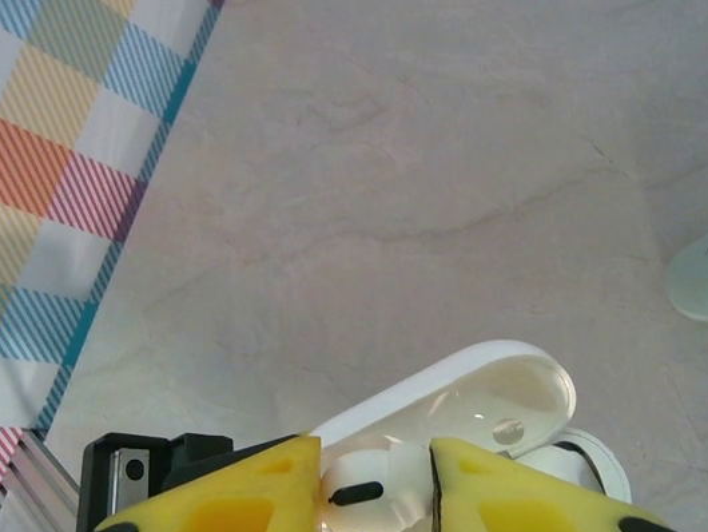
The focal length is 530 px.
Operator: Give me the range from the camera to the white earbud at column 366, row 503.
Robot: Roughly 3.4 in.
Operator: How far into the scene is the spot at column 514, row 137, counting from the camera?
Robot: Roughly 15.0 in.
Operator: Which one is closer up, the spot at column 181, row 357 or the tabletop at column 482, row 147?
Robot: The tabletop at column 482, row 147.
Operator: Is the spot at column 126, row 284 nearer the camera than the spot at column 524, row 91 is?
Robot: No.
